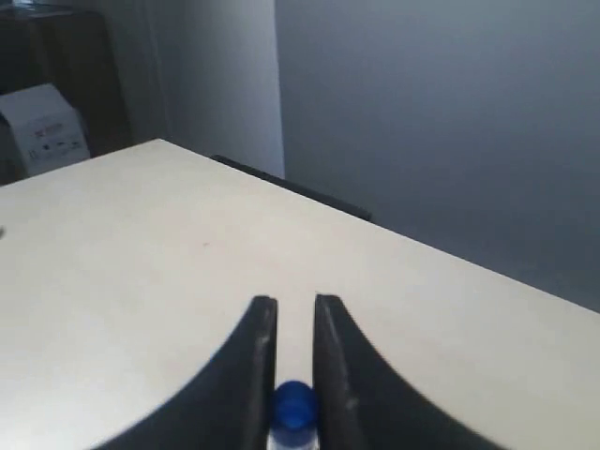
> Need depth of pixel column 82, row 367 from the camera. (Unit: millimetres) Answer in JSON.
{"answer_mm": 446}
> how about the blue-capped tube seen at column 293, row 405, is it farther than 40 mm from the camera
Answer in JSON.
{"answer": true}
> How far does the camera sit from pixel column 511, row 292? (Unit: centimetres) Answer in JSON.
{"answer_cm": 53.7}
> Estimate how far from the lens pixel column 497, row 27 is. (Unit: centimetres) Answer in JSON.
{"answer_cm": 71.6}
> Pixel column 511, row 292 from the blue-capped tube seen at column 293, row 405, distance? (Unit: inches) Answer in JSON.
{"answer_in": 19.8}
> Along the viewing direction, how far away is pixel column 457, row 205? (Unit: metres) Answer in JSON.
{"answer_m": 0.890}
